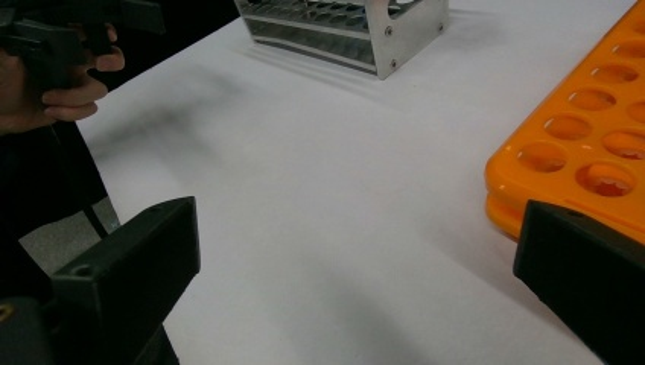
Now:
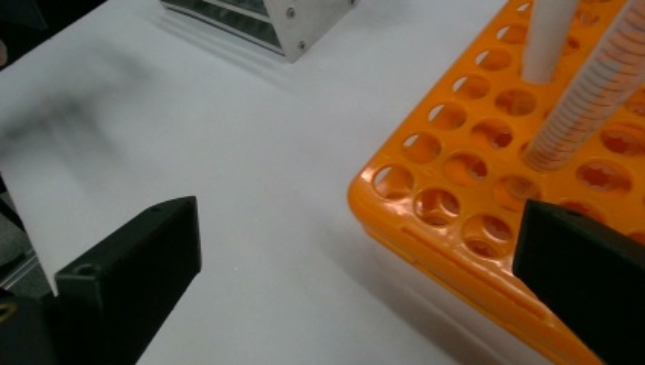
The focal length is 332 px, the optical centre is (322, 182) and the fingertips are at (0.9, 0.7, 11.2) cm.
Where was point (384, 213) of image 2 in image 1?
[538, 186]
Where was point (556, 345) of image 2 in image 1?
out of view
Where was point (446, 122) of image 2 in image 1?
[591, 105]
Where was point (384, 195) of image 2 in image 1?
[533, 169]
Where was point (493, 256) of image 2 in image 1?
out of view
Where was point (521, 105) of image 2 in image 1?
out of view
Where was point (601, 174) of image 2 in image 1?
out of view
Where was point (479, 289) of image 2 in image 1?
out of view
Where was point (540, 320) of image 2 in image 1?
out of view
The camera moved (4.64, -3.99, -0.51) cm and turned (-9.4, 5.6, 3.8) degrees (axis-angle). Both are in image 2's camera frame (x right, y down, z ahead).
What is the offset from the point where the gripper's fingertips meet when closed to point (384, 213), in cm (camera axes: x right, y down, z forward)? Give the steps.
Same point in image 1: (538, 186)
Lens distortion: small
Without the rotation = (538, 186) rotated by (9.4, -5.6, -3.8) degrees = (495, 120)
Disparity in x = 495 - 384 = 111 px
Pixels from centre = 495 - 322 = 173 px
Depth = (focal length * move right - pixels from centre * move ahead) / disparity = (332 * 4.64 - 173 * (-0.51)) / 111 = (1540.48 - (-88.23)) / 111 = 1628.71 / 111 = 14.7 cm
Right of the camera = (x - centre x) * depth / focal length = (384 - 322) * 14.7 / 332 = 2.7 cm
Down from the camera = (y - centre y) * depth / focal length = (213 - 182) * 14.7 / 332 = 1.4 cm
From the fingertips = (right, down, depth) - fingertips = (2.7, 1.4, 14.7) - (0.9, 0.7, 11.2) = (1.8, 0.7, 3.5) cm
Between the fingers? no
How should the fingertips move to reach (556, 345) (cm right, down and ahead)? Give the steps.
Same point in image 1: out of view, so can't triangulate
Depth ≈ 10.8 cm
Right of the camera = (x - centre x) * depth / focal length = (556 - 322) * 10.8 / 332 = 7.6 cm
Down from the camera = (y - centre y) * depth / focal length = (345 - 182) * 10.8 / 332 = 5.3 cm
From the fingertips = (right, down, depth) - fingertips = (7.6, 5.3, 10.8) - (0.9, 0.7, 11.2) = (6.7, 4.6, -0.4) cm
Between the fingers? no
